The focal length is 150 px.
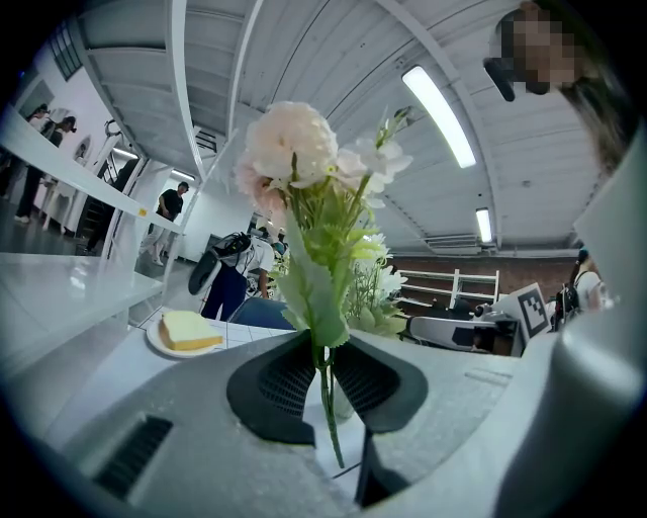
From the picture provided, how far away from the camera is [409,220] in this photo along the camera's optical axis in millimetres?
3398

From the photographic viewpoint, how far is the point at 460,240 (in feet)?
10.170

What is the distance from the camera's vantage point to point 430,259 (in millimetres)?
3971

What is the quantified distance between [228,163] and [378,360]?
4.124 m

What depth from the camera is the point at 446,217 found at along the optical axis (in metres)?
2.725

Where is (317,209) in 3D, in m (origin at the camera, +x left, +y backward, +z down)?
(0.003, -0.084, -0.025)

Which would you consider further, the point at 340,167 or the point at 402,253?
the point at 402,253

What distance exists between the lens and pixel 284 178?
0.277 feet

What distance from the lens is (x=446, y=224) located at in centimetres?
295.8

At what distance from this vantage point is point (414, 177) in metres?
2.131

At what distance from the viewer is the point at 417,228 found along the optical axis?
360.5 centimetres

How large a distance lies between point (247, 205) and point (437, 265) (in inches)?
232.44

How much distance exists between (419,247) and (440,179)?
9.102ft

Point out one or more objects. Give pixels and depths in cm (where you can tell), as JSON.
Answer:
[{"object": "blooms", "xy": [294, 148], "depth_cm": 7.6}, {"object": "yellow slice", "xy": [184, 332]}]

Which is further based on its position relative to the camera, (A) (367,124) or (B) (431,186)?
(B) (431,186)

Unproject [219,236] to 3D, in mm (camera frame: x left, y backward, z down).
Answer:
(3094, -4045, -540)

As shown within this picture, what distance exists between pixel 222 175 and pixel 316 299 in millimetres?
4605

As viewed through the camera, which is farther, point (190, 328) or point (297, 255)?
point (190, 328)
